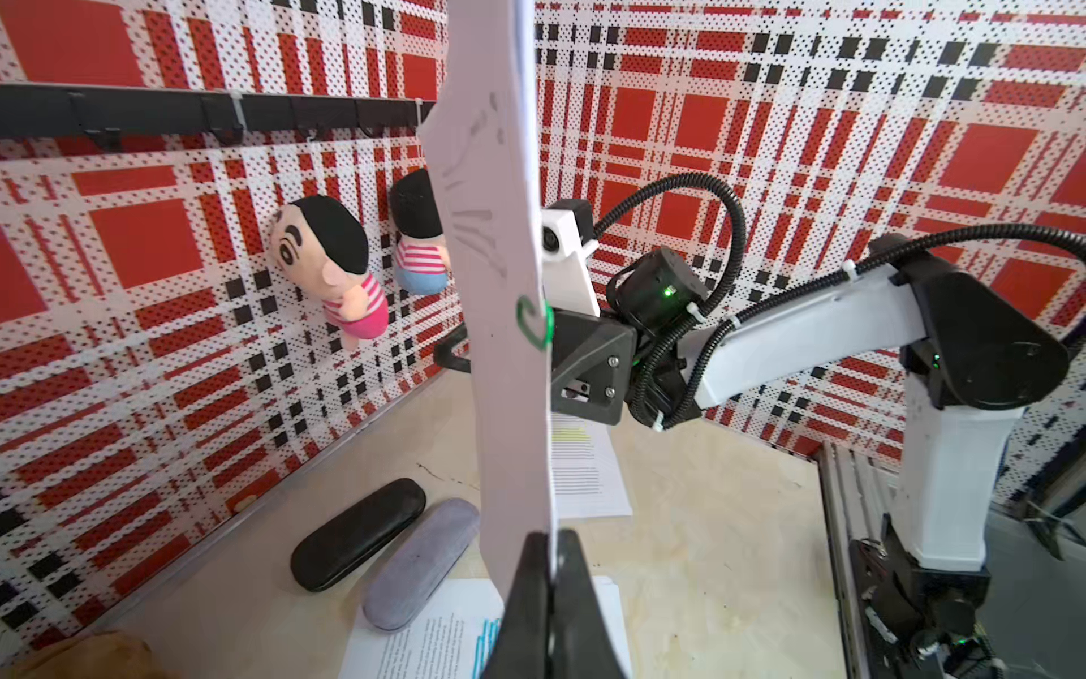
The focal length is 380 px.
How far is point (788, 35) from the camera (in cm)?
53.5
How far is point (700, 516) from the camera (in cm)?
57.2
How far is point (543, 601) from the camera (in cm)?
7.1
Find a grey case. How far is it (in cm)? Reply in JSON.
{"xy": [420, 564], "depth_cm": 44.3}
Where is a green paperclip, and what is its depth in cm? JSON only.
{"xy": [541, 343], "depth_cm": 8.2}
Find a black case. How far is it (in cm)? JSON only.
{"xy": [337, 548], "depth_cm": 45.2}
